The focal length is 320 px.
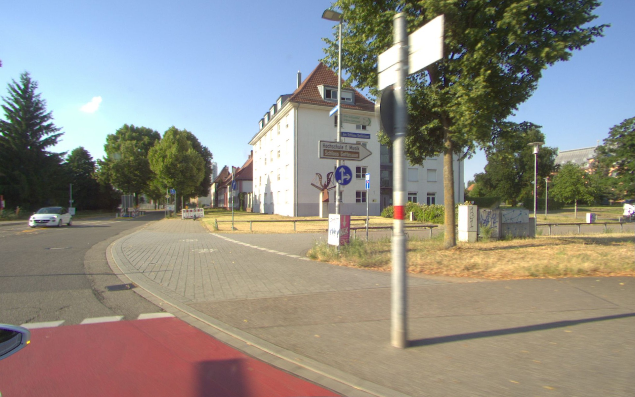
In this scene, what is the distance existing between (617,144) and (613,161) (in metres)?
7.79

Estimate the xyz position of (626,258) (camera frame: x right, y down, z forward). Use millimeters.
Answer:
(7866, 1320, 8269)

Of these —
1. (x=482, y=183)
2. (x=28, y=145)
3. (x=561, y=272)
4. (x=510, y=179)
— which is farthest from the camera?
(x=482, y=183)

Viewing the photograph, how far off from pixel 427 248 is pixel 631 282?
4934 millimetres

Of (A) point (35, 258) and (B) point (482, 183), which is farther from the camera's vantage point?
(B) point (482, 183)

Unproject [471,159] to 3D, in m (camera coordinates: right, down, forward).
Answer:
(4.88, -1.37, 10.30)

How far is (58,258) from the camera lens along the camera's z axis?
364 inches

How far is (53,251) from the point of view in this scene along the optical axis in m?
10.7

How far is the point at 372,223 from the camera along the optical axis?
27707 millimetres

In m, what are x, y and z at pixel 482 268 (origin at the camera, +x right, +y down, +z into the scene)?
(3.73, 1.40, 7.37)

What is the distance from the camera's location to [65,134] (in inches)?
1812

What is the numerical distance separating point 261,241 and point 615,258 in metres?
11.6

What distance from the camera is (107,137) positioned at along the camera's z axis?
68184 mm

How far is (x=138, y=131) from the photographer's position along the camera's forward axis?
70135 millimetres

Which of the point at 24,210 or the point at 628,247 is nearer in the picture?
the point at 628,247

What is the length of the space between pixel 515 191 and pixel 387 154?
41.7 m

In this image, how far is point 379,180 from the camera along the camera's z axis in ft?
125

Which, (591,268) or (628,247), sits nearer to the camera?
(591,268)

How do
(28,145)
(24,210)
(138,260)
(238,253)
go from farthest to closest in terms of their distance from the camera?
(28,145) → (24,210) → (238,253) → (138,260)

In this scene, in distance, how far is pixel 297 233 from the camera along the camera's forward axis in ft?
59.7

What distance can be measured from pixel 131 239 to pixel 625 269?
672 inches

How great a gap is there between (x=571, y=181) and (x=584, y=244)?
26840 millimetres

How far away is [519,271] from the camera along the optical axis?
686 cm
